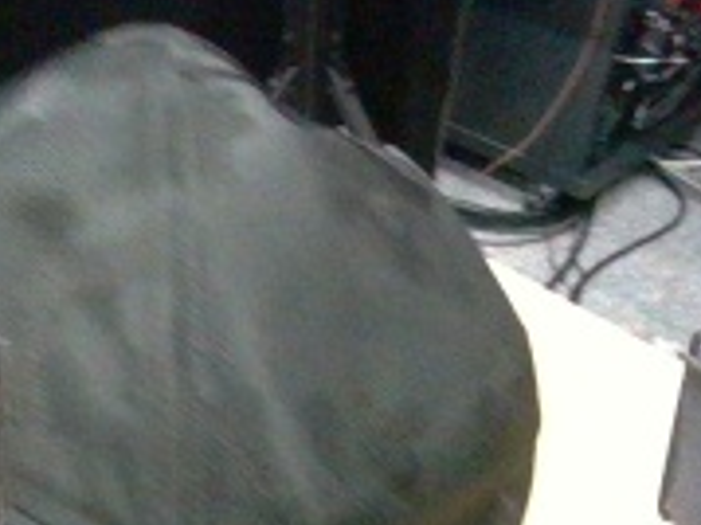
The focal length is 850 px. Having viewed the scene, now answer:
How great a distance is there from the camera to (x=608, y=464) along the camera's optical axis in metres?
0.451

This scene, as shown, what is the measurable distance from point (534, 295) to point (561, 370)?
0.072 metres

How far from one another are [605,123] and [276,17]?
700mm

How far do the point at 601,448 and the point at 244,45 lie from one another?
4.271 feet

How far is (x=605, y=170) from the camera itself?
1.859 meters

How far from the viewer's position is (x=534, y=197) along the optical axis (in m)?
1.879

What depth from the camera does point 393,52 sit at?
1672 millimetres

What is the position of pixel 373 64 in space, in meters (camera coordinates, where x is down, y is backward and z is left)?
(-0.384, -1.730, -0.039)

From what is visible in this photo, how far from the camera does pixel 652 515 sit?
425 millimetres

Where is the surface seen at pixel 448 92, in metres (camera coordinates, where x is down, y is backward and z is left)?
(-0.314, -1.663, -0.176)

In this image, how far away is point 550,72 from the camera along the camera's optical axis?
1.662 metres

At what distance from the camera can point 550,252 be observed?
176.9 centimetres

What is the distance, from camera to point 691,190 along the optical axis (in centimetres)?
201.2

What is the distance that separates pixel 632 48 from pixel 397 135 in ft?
1.653

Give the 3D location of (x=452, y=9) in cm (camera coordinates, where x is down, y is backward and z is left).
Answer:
(-44.6, -159.7, -17.4)

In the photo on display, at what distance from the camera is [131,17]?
1.408m

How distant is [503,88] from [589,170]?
9.98 inches
